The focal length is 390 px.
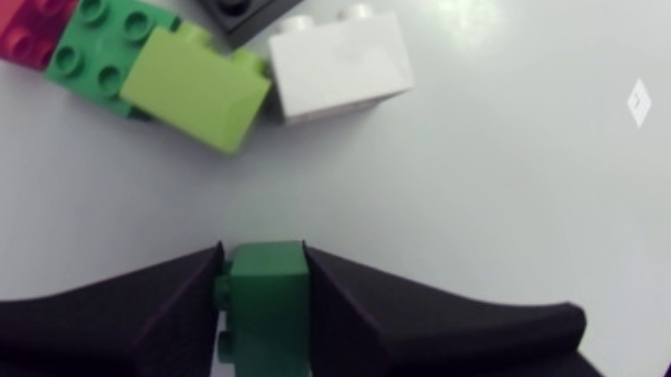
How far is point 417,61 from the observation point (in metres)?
0.121

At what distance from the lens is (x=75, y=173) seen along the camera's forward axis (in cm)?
10.8

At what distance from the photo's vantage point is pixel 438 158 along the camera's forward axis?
12.5 cm

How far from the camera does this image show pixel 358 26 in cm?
8.6

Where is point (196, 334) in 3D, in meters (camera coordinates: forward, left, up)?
(0.075, 0.028, -0.031)

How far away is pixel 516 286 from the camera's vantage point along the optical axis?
5.36 inches

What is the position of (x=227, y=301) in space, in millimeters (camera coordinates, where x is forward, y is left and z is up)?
(92, 26, -29)

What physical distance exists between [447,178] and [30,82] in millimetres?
147

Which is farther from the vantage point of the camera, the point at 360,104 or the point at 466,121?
the point at 466,121

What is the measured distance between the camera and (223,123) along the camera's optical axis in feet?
0.275

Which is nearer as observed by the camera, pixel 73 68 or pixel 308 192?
pixel 73 68

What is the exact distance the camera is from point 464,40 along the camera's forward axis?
0.404ft

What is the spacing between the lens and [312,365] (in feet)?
0.310

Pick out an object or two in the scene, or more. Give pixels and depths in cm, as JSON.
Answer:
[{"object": "white brick", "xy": [341, 66], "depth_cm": 8.6}, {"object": "dark green brick", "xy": [268, 329], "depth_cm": 9.2}, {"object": "lime brick", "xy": [199, 85], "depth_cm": 8.2}, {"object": "red brick", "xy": [21, 4], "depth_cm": 7.2}, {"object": "table", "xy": [536, 199], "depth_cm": 13.4}]

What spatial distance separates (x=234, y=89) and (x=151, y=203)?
5.3 cm

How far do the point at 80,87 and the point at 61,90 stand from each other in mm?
27

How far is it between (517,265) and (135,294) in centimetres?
12.8

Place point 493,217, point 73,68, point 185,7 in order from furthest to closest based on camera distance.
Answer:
1. point 493,217
2. point 185,7
3. point 73,68
